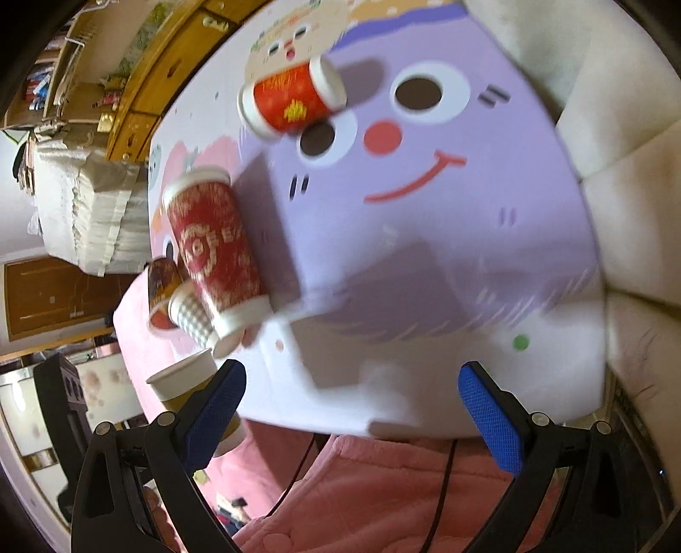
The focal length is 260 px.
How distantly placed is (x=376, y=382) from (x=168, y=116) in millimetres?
721

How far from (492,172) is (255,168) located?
9.98 inches

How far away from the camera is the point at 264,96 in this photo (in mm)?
171

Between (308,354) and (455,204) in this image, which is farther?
(308,354)

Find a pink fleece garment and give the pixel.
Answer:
(383, 489)

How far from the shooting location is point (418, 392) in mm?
215

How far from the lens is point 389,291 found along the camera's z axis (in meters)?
0.216

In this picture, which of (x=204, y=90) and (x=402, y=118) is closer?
(x=402, y=118)

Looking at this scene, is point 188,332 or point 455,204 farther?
point 188,332

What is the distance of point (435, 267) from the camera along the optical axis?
194 mm

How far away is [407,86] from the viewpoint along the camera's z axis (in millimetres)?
175

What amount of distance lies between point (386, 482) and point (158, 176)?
0.699 metres

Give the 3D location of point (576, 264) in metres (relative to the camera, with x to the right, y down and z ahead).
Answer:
(0.164, -0.020, 0.138)

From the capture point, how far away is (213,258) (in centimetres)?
22.7

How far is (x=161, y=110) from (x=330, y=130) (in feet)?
3.517

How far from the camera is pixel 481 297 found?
0.180 meters

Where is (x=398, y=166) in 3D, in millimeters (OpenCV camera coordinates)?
(38, -103, 195)

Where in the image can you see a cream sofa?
(630, 170)

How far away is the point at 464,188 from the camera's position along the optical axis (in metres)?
0.173
